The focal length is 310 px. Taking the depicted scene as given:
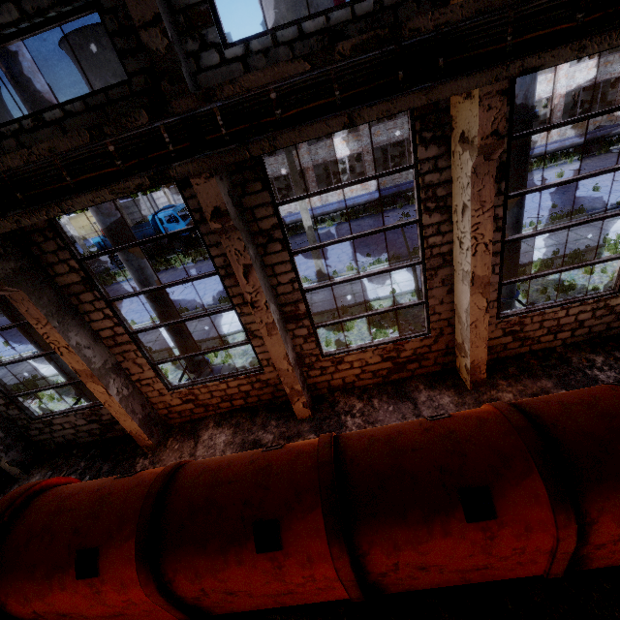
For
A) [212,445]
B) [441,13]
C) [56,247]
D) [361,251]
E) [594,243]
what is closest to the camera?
[441,13]

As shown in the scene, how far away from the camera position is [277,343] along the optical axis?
7.00m

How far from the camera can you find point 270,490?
483 cm

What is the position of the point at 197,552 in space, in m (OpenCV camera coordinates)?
(-1.70, 3.66, 4.68)

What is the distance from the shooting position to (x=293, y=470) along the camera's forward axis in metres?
4.98

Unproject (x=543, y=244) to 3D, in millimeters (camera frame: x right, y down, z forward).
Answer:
(10171, -2843, 13477)

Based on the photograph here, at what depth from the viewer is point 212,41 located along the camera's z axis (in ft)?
16.0

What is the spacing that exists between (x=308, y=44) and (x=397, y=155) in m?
31.5

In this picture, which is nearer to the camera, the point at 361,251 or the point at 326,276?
the point at 326,276

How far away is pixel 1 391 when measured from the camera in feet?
28.6

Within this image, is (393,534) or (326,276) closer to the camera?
(393,534)

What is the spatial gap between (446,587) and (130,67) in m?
9.74

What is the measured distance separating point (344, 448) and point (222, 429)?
4825mm

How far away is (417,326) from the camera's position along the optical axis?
36.6ft

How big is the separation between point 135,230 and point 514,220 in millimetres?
28610

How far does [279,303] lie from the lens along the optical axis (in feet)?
24.2

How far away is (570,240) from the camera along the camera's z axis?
13242 millimetres

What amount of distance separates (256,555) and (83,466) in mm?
7528

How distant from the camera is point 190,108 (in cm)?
450

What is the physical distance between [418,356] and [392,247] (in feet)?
33.9

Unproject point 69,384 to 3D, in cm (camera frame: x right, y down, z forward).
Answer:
(-670, 206, 862)

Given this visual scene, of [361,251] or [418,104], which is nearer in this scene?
[418,104]

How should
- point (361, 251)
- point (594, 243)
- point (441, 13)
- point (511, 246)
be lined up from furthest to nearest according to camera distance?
point (361, 251), point (594, 243), point (511, 246), point (441, 13)
